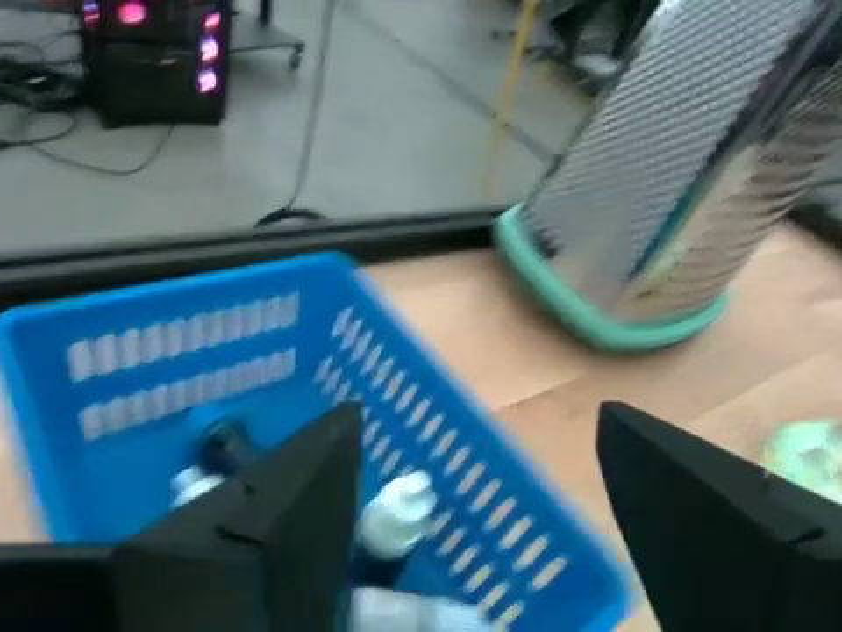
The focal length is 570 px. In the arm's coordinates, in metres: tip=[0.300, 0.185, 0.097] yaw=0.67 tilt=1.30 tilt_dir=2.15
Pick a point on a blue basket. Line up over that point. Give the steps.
Blue basket: pixel (195, 376)
Going straight down, the gripper lands at: (371, 621)
Offset right in the picture ≈ -0.072 m
Offset up in the picture ≈ 0.074 m
Picture right, in the arm's axes = (cos(yaw), sin(yaw)) = (cos(0.67), sin(0.67)) = (0.784, 0.621)
Picture up, in the arm's axes = (-sin(yaw), cos(yaw)) = (-0.621, 0.784)
Move = offset right × picture right + offset up × picture up = -0.072 × (0.784, 0.621) + 0.074 × (-0.621, 0.784) = (-0.102, 0.013) m
Target = tip + move = (0.300, 0.185) + (-0.102, 0.013) = (0.198, 0.198) m
Distance to move = √((-0.102)² + 0.013²) = 0.103 m
Lined up to begin with (within 0.02 m)? 0.103 ≥ 0.02, so no
